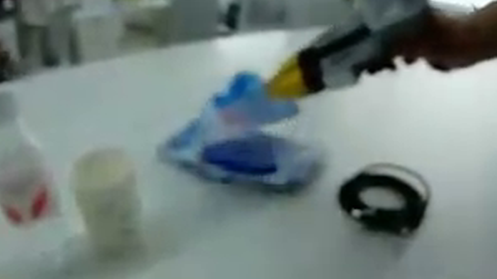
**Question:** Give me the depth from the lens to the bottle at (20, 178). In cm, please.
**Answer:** 25.4

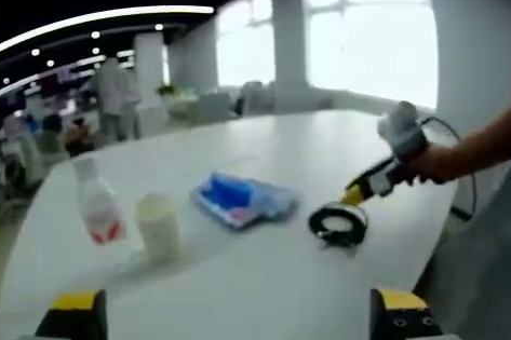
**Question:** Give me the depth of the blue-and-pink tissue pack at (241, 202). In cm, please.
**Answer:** 42.7

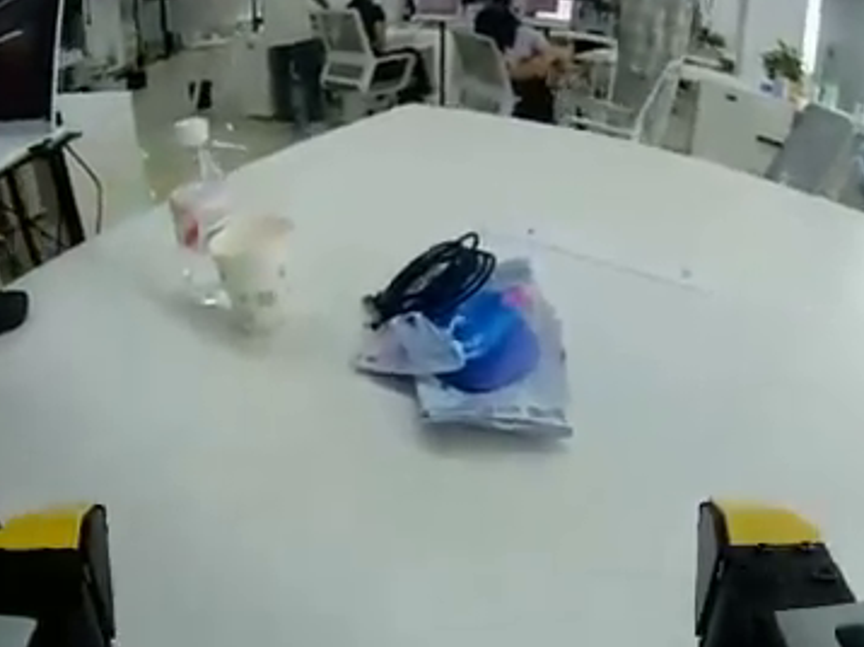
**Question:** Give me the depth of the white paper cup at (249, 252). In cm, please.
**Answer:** 39.4

